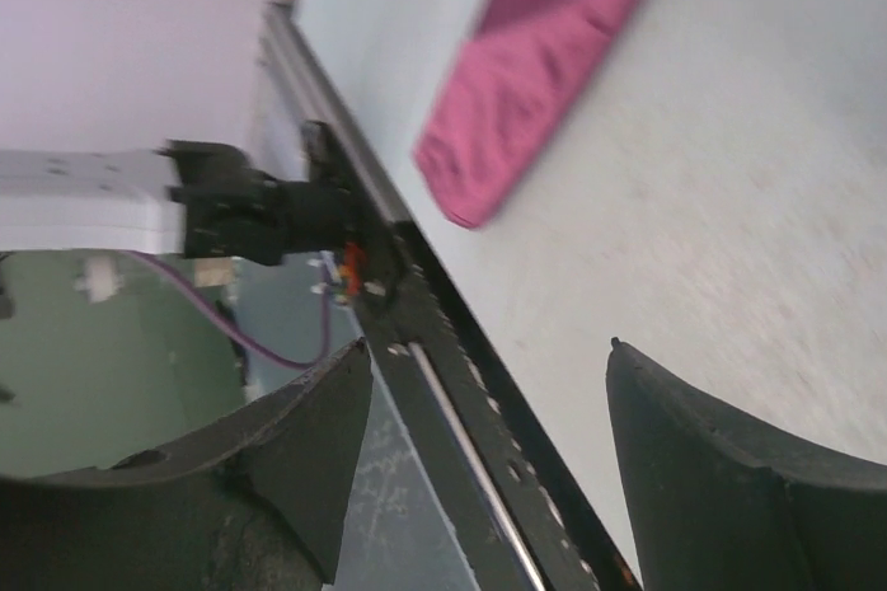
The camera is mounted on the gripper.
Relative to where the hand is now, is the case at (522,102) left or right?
right
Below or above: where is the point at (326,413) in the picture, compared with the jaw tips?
below
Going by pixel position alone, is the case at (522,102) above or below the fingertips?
above
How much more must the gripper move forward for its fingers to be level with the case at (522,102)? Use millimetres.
169 mm
